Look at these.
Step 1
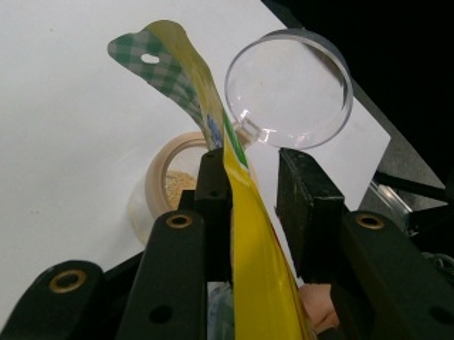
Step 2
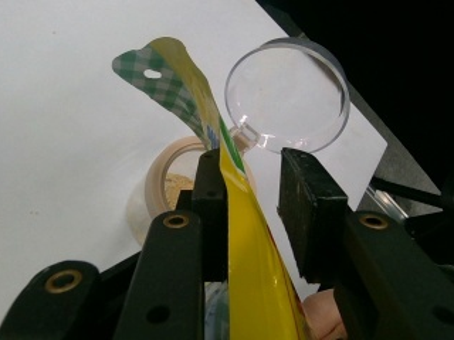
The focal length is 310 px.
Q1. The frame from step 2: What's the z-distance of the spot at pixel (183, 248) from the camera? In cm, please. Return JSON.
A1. {"answer_cm": 6.5}

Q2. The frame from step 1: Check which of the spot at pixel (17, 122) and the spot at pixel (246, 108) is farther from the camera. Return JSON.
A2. {"answer": "spot at pixel (17, 122)"}

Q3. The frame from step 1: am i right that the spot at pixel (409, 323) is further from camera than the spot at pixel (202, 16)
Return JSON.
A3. {"answer": false}

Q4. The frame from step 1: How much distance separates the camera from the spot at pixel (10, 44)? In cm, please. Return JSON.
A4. {"answer_cm": 27.0}

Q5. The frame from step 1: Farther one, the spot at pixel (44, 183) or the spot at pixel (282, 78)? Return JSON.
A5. {"answer": "spot at pixel (44, 183)"}

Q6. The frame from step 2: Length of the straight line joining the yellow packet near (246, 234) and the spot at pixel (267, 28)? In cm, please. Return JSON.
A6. {"answer_cm": 42.3}

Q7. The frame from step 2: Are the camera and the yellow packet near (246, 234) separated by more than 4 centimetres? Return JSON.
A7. {"answer": true}

